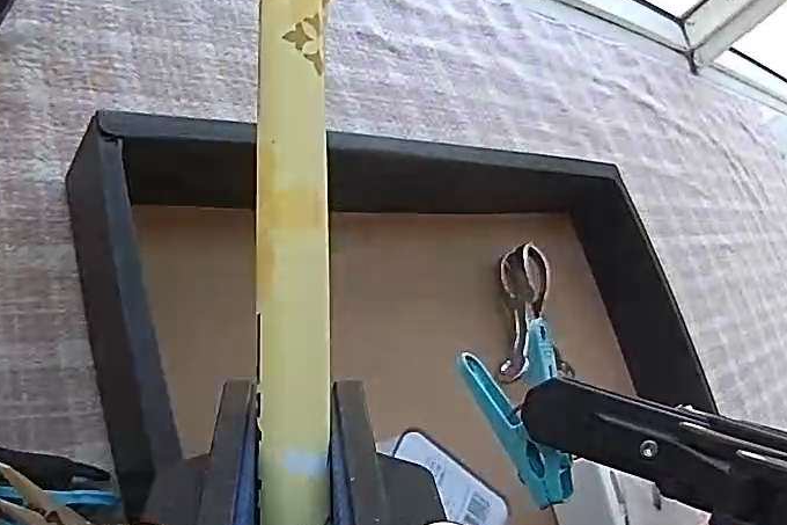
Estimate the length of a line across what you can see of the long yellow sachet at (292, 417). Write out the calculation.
True size: about 1.1 cm
Endpoints: (258, 417), (330, 417)
Apparent size = 330 - 258 = 72 px
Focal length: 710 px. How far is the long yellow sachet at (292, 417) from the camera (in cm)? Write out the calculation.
Distance from the camera = focal length * true size / apparent size = 710 * 1.1 / 72 = 10.8 cm
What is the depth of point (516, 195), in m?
0.41
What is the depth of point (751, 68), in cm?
99.8
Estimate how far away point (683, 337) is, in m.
0.39
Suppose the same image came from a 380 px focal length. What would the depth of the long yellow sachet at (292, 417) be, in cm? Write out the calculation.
Distance from the camera = focal length * true size / apparent size = 380 * 1.1 / 72 = 5.8 cm
